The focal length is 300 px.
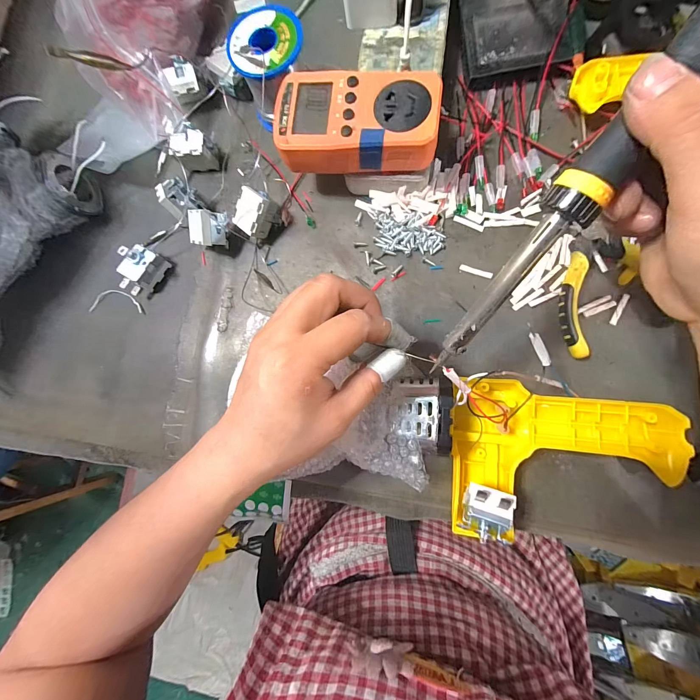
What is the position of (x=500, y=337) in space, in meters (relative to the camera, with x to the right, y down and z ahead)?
(0.129, -0.011, 0.260)

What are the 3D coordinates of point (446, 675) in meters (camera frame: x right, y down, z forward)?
(0.054, 0.183, 0.171)

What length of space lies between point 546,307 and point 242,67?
0.33m

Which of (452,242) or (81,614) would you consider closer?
(81,614)

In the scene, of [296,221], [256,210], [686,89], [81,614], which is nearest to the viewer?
[686,89]

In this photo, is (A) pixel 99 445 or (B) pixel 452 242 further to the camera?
(A) pixel 99 445

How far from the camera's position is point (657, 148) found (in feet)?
0.38

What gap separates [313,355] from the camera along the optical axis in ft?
0.48

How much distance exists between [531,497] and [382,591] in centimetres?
14.4

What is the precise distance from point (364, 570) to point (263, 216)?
1.131 feet

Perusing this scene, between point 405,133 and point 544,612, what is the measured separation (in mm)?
441

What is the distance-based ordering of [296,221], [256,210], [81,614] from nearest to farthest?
[81,614] < [256,210] < [296,221]

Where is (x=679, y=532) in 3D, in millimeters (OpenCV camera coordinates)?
(246, 136, 227)

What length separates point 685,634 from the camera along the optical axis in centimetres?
63.9

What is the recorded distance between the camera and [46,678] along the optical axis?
0.17 metres

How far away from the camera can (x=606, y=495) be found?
9.62 inches

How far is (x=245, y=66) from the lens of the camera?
0.841ft

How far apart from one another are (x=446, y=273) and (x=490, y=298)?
0.12m

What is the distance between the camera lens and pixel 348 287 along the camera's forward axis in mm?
168

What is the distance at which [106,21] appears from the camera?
27.9 centimetres

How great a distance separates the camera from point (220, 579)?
3.398 ft

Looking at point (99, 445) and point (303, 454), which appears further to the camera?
point (99, 445)

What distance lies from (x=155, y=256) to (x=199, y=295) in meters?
0.06
